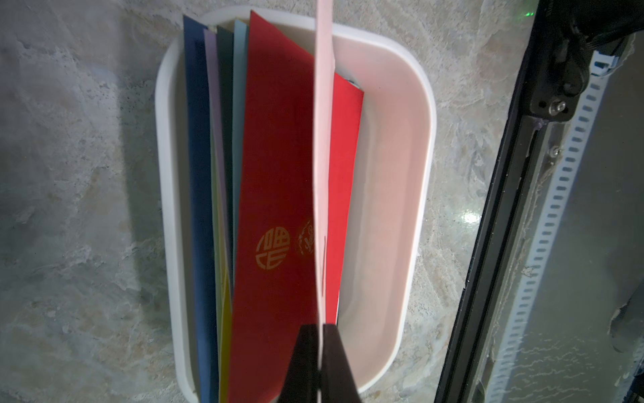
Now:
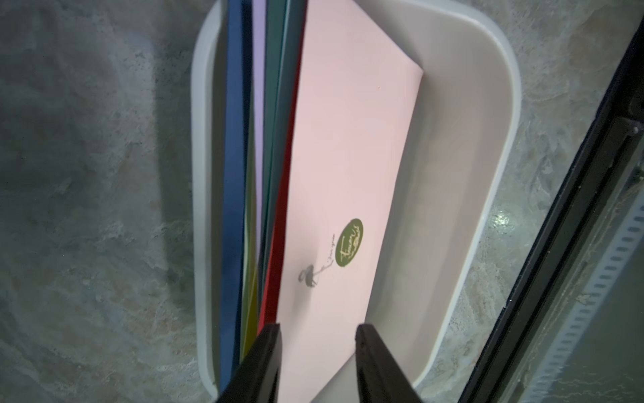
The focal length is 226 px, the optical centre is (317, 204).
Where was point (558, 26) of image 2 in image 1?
[467, 47]
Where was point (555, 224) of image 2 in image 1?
[493, 208]
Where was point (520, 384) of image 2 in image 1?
[489, 359]
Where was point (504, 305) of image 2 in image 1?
[464, 286]
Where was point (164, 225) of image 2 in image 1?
[135, 244]
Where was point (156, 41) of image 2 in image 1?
[120, 73]
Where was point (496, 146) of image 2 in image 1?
[423, 143]
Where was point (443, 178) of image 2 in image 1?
[390, 175]
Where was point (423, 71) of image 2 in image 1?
[360, 88]
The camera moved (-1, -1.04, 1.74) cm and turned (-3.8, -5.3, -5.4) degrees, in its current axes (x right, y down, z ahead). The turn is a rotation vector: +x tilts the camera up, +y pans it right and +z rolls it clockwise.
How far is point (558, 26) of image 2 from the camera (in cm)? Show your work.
Match in image 1: (467, 47)
Lens distortion: small, but non-square pixels can throw off triangulation
Depth ≈ 17.0 cm
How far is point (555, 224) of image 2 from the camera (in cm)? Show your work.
Match in image 1: (493, 208)
Lens distortion: small
Corrected for the turn = (493, 208) rotated by (3.8, 5.3, 5.4) degrees = (528, 212)
Shift in x = 528 − 555 = -27 px
Pixels from centre = 528 − 317 = 211 px
Depth = (focal length × move right − pixels from centre × move ahead) / shift = (226 × (-1) − 211 × 1.74) / (-27) = (-226 − 367.14) / (-27) = -593.14 / (-27) = 22.0 cm
